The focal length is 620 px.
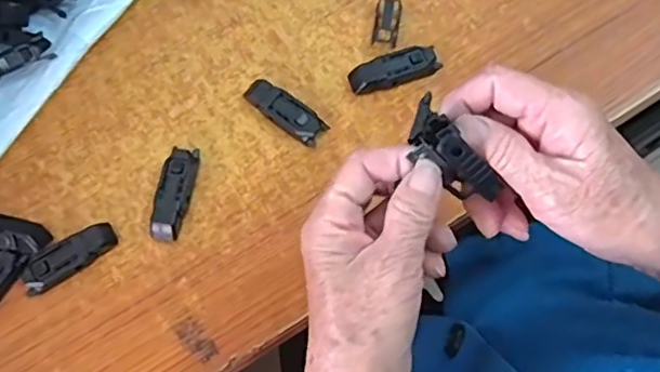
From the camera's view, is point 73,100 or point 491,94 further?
point 73,100

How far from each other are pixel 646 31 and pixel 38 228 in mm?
461

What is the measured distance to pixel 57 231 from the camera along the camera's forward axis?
429 millimetres

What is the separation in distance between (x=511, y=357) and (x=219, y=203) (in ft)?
0.711

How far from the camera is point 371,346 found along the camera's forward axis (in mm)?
269

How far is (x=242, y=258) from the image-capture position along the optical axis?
41.8cm

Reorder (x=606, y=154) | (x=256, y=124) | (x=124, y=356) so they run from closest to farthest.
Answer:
(x=606, y=154), (x=124, y=356), (x=256, y=124)

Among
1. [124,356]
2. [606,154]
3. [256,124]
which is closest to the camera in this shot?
[606,154]

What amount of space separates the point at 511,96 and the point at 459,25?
0.190m

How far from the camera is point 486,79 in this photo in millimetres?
300

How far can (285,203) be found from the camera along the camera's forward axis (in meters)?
0.431

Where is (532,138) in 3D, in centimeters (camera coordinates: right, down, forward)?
(9.9, -2.3, 30.0)

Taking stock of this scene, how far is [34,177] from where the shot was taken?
17.55 inches

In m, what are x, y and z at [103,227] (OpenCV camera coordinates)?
(-0.157, 0.029, 0.426)

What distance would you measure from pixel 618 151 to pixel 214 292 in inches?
10.30

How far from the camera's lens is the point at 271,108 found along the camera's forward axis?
17.38 inches

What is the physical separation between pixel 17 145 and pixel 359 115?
25.3cm

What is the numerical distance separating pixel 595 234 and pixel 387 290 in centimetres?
10.1

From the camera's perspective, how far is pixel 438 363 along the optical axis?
0.396 meters

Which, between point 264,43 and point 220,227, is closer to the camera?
point 220,227

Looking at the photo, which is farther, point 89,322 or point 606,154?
point 89,322

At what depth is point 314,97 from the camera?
45.5cm

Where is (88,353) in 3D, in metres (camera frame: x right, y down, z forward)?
(-0.158, 0.109, 0.402)
